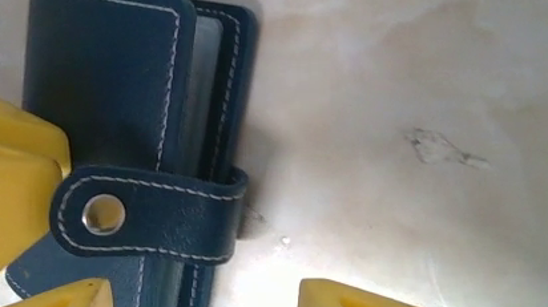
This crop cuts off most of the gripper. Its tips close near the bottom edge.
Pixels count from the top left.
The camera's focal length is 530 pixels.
### Estimate how much forward motion is left before the fingertips come level with the card holder at x=141, y=73. Measure in centimeters. No need to be exact. Use a full sentence.
In the pointing direction, the distance still to close between the jaws and the card holder at x=141, y=73 is 5 centimeters.

### Does the hand have to go higher or lower in its camera image to point at the card holder at x=141, y=73? Use a full sentence.
To line up on the card holder at x=141, y=73, the camera view shows the gripper should go up.

### Is the card holder at x=141, y=73 right of the gripper or left of it? Use a full sentence.
To reach the card holder at x=141, y=73, the hand has to go left.

